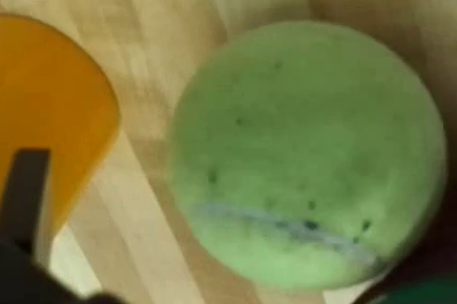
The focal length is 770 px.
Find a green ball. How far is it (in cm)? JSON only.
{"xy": [307, 153], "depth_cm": 15.5}
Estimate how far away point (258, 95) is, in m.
0.161
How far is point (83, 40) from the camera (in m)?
0.247
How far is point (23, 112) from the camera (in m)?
0.225
